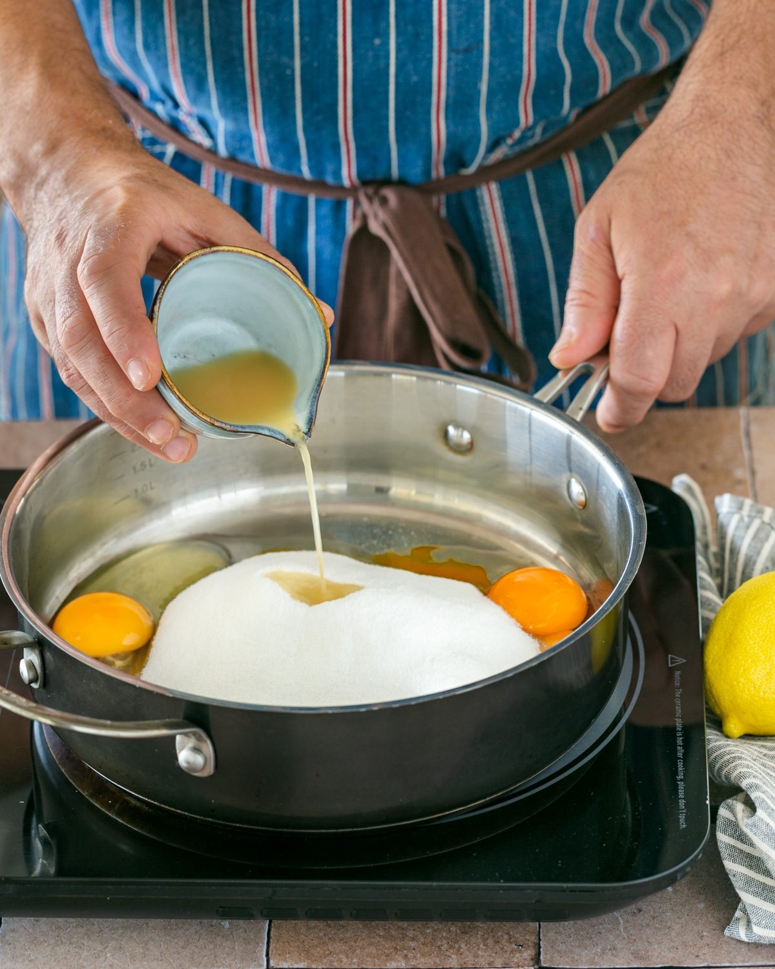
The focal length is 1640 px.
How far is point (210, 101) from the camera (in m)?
0.759
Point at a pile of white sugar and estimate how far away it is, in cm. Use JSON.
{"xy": [330, 635], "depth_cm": 59.7}
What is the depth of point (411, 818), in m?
0.535
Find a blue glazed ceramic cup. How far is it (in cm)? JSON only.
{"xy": [239, 323], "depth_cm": 62.9}
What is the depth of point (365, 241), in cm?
80.4
